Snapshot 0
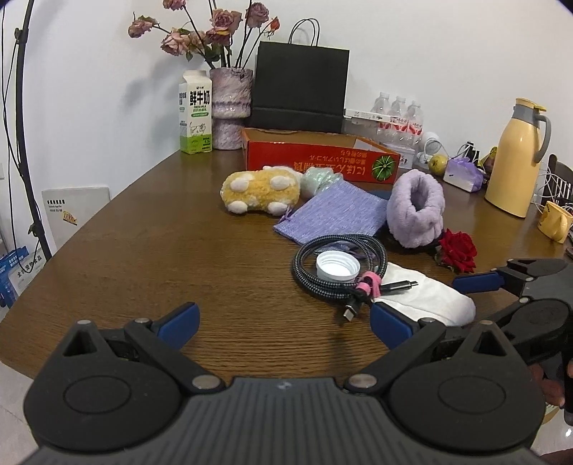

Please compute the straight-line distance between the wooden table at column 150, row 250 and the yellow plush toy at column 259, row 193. roughly 15 cm
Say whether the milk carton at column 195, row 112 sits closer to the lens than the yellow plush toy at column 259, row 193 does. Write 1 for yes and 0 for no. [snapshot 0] 0
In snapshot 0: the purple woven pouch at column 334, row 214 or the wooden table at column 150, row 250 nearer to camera the wooden table
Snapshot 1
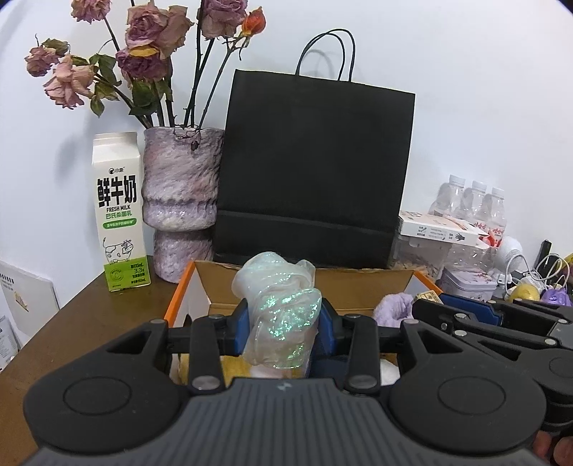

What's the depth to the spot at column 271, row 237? roughly 37 cm
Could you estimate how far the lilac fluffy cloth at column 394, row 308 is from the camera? roughly 29 cm
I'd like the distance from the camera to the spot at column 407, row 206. roughly 47 cm
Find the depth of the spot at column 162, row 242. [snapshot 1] roughly 38 cm
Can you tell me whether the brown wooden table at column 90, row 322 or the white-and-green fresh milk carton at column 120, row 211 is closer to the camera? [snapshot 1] the brown wooden table
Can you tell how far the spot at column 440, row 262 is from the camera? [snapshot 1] roughly 39 cm
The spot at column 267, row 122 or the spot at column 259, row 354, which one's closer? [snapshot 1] the spot at column 259, row 354
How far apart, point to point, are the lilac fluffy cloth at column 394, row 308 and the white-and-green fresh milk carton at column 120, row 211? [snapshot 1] roughly 38 cm
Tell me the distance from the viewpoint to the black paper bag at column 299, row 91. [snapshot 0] roughly 65 cm
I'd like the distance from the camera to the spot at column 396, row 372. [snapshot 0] roughly 6 cm
